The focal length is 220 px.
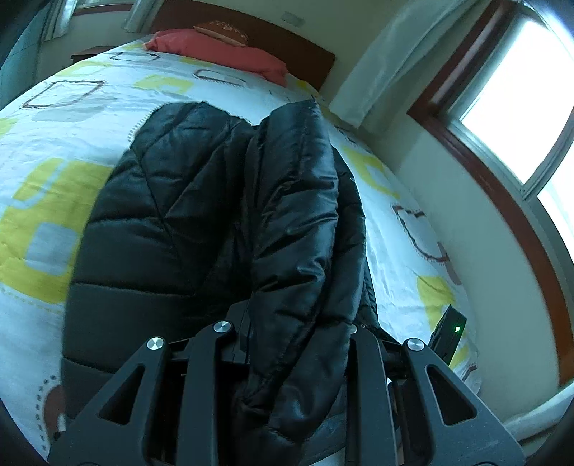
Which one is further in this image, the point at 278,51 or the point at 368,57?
the point at 278,51

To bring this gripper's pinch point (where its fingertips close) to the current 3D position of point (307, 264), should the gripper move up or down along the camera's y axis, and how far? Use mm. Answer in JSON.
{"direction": "up", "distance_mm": 24}

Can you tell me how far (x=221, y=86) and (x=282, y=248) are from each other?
31.27 inches

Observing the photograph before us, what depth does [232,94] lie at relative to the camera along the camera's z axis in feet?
2.003

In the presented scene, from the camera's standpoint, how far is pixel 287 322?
6.8cm

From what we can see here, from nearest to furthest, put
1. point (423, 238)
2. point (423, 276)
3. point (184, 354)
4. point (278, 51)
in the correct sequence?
1. point (184, 354)
2. point (423, 276)
3. point (423, 238)
4. point (278, 51)

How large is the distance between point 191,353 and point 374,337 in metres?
0.065

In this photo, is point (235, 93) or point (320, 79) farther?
point (320, 79)

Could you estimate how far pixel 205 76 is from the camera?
646mm

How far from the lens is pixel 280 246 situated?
0.267 ft

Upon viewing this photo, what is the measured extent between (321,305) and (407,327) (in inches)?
13.35

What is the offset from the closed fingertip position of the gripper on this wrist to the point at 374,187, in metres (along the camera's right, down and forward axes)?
(0.268, -0.175, 0.500)

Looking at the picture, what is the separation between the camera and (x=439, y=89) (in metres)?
0.659

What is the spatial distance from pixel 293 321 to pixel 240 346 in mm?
22

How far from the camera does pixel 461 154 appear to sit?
603 millimetres

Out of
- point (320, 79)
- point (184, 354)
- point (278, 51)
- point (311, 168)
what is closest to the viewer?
point (184, 354)

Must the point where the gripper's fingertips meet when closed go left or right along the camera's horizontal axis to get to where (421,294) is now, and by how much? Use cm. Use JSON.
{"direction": "right", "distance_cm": 28.7}

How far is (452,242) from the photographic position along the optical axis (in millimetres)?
625

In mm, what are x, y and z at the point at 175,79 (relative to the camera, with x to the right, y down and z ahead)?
(-364, -503, 523)

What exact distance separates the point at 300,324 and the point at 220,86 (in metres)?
0.812

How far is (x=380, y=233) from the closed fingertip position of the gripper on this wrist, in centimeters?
39.6

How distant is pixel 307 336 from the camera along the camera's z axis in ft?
0.226

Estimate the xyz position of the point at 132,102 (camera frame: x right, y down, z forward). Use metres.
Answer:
(-0.348, -0.296, 0.339)

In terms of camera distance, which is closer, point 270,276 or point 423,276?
point 270,276

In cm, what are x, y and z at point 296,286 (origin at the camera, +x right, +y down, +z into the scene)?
(0.3, 1.8, 7.2)

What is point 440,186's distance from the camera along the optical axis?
2.261 feet

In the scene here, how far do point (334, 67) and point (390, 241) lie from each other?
1668 mm
